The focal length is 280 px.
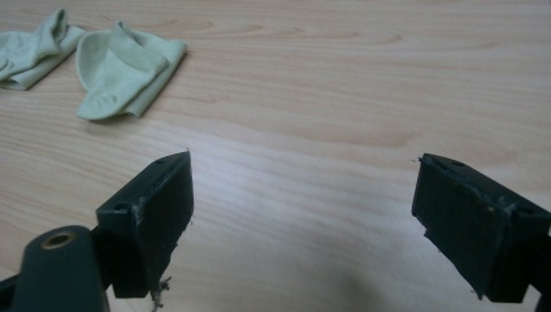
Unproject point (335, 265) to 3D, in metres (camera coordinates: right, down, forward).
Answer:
(0.029, 0.052, 0.134)

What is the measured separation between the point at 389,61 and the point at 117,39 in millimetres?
216

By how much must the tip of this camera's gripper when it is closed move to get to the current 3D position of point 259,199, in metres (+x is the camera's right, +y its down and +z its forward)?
(-0.018, 0.018, 0.046)

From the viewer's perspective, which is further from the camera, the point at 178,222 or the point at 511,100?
the point at 511,100

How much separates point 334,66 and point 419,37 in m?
0.075

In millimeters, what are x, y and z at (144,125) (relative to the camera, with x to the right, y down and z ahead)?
(-93, -22, 202)

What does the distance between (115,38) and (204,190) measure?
16.1 cm

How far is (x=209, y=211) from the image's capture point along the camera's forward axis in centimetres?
15.7

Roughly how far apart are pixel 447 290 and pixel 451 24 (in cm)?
20.7

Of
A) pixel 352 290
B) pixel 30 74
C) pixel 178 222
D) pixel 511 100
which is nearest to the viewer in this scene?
pixel 178 222

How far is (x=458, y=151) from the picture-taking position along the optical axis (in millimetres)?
162

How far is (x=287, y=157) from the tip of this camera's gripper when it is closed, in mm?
60

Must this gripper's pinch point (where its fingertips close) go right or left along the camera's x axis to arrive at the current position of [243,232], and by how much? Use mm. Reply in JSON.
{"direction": "left", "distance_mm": 25}

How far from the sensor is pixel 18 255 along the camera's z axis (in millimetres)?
154

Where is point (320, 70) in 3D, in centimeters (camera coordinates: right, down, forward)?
(3.4, -6.4, 21.3)

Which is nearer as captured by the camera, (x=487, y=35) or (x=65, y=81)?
(x=487, y=35)

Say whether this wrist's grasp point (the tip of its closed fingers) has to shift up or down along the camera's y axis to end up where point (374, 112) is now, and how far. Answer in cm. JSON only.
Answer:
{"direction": "up", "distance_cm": 3.5}

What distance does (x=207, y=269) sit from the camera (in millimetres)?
140

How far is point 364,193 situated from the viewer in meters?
0.153

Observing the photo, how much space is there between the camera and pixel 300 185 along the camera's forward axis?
0.160 meters

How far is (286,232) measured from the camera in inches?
5.74

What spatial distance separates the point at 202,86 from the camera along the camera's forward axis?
8.63 inches

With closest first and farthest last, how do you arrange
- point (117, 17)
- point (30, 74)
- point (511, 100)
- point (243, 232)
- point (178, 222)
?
point (178, 222) < point (243, 232) < point (511, 100) < point (30, 74) < point (117, 17)

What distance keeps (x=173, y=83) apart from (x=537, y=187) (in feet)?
0.794

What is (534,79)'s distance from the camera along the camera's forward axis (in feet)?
0.607

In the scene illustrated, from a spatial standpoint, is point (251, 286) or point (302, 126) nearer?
point (251, 286)

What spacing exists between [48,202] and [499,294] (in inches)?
8.75
